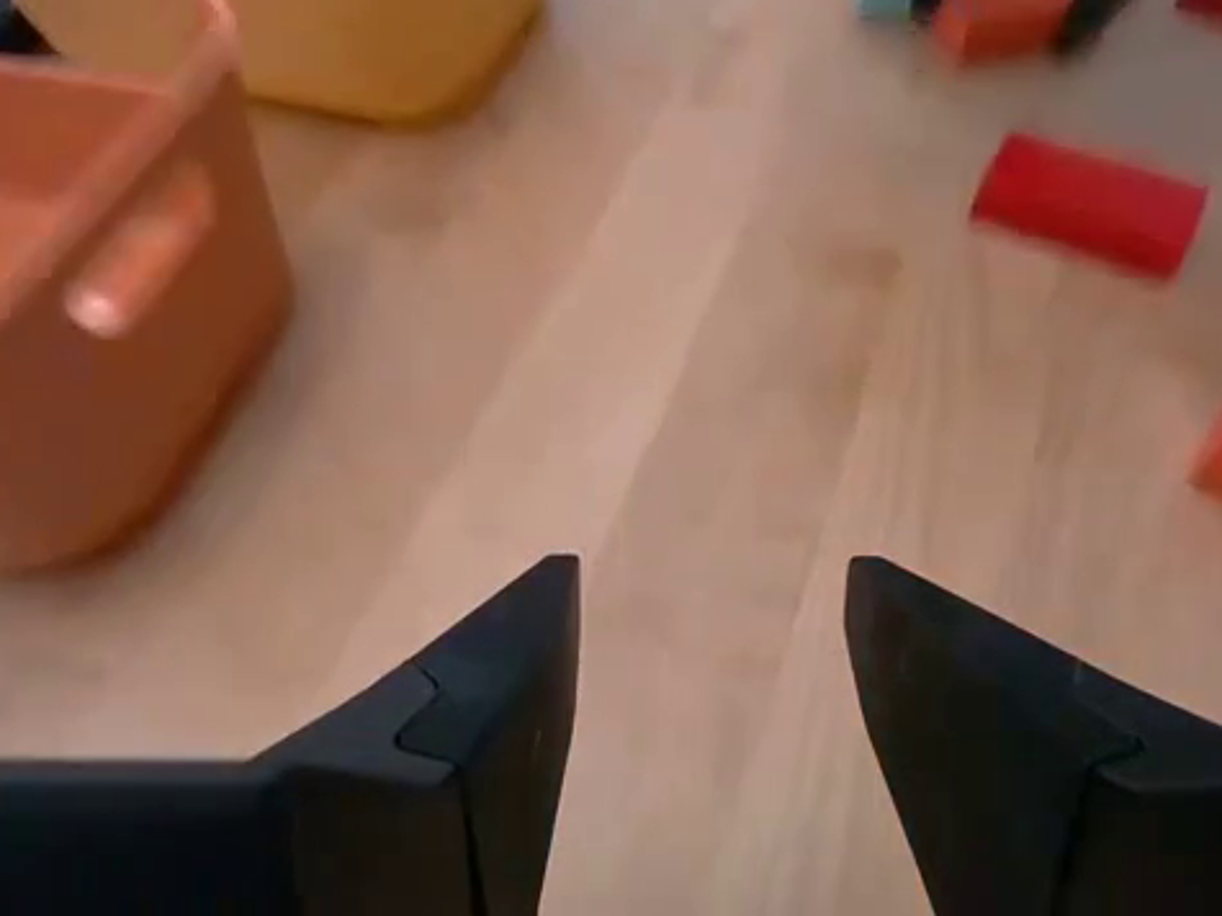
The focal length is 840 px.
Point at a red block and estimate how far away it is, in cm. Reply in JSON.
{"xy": [1071, 196], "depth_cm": 24.5}
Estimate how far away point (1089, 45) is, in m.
0.310
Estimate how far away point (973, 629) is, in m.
0.081
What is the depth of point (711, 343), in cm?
23.8
